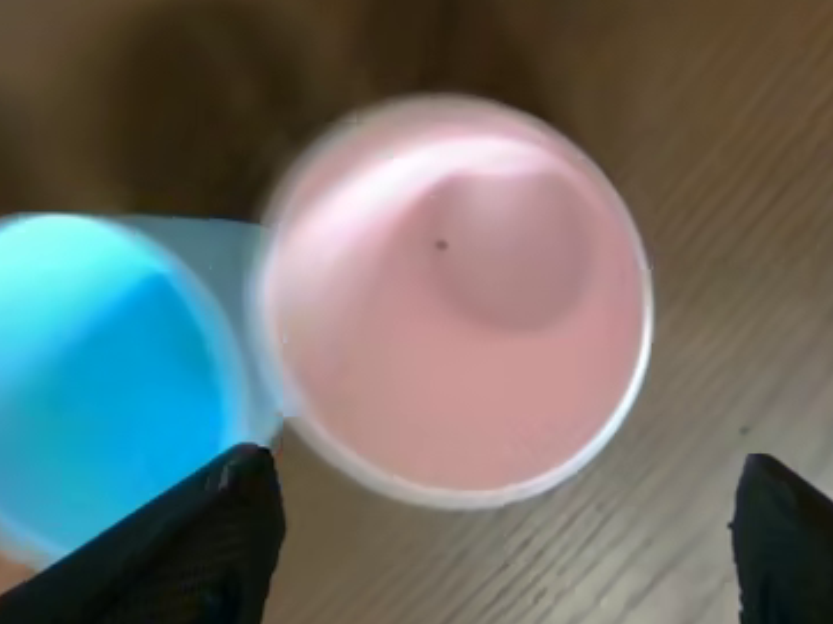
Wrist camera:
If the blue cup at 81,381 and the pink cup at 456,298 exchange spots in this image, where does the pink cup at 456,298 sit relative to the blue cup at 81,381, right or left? left
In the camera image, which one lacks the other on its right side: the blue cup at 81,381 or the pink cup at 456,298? the pink cup
